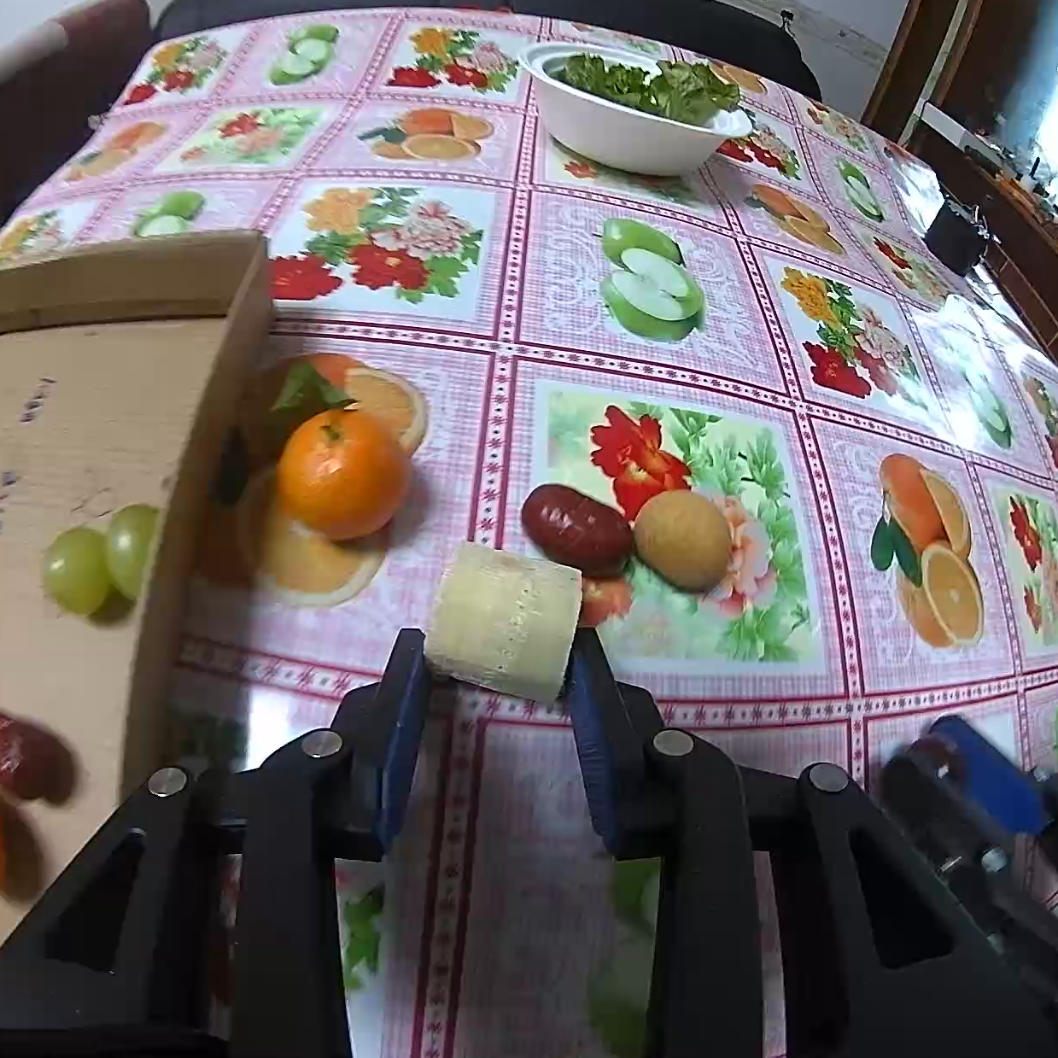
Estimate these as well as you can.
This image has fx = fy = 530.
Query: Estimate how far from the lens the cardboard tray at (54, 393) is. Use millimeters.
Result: 147 mm
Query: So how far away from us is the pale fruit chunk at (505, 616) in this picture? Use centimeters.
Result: 11.2 cm
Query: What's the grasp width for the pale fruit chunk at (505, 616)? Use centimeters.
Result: 3.0 cm
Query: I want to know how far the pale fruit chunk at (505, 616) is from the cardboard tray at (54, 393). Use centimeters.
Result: 18.9 cm
